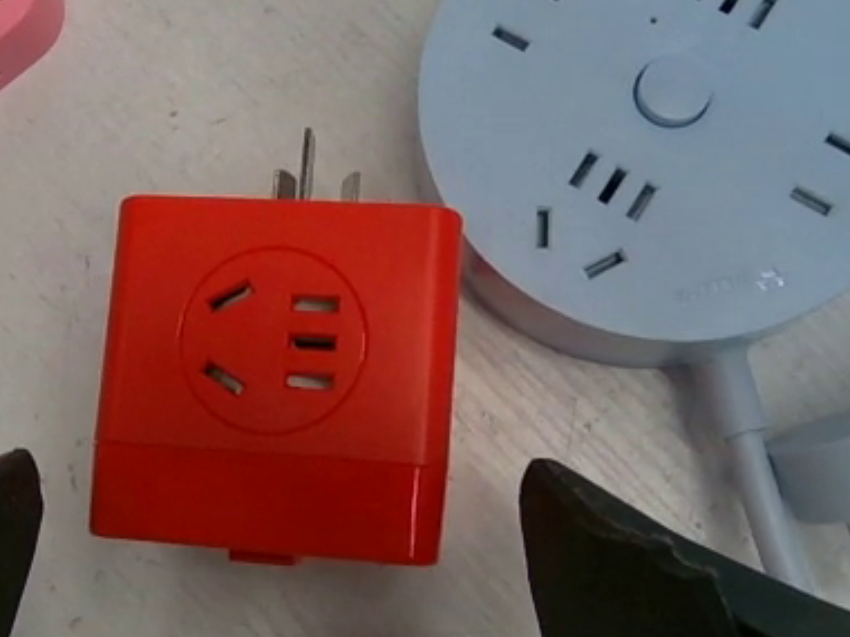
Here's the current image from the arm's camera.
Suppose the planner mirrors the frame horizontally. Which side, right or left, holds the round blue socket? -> left
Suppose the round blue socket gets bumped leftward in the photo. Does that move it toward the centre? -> yes
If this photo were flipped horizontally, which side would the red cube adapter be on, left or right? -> right
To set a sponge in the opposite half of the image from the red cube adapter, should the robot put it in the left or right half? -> right
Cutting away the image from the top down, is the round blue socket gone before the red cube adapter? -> yes
